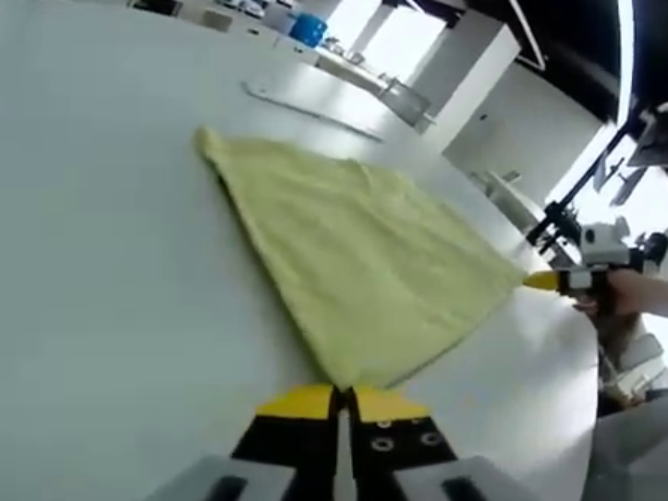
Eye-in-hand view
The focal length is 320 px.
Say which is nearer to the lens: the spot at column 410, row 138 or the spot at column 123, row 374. The spot at column 123, row 374.
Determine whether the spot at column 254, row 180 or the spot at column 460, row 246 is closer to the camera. The spot at column 254, row 180.
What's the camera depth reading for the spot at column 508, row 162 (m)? ~4.310 m.
